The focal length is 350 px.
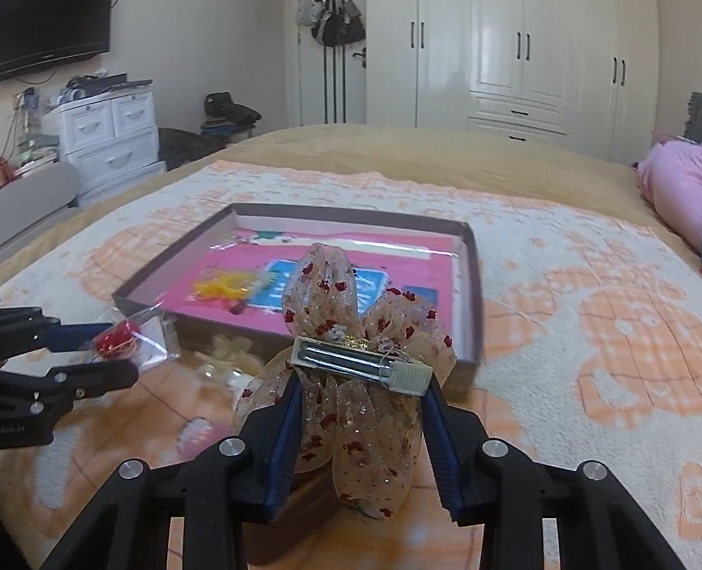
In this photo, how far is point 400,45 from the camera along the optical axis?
2.170m

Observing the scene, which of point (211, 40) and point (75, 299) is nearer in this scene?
point (75, 299)

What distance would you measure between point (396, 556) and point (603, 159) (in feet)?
9.663

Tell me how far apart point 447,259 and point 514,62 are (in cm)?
251.6

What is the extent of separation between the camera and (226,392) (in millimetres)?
215

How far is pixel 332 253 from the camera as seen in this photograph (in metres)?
0.139

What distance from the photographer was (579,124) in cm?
199.6

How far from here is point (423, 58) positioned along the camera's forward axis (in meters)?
2.176

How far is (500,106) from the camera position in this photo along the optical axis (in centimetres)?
217.7

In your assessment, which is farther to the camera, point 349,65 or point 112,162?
point 349,65

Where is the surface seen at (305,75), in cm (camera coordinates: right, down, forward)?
(-46.6, -208.7, 297.9)

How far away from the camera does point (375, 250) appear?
0.390 meters

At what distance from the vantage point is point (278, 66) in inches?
111.99

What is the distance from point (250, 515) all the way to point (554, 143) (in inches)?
112.21

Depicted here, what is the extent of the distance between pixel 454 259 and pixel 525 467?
1.076 ft

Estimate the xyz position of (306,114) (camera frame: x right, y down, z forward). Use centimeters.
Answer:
(-46.4, -173.4, 320.4)

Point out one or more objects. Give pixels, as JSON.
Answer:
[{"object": "box", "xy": [471, 287]}]
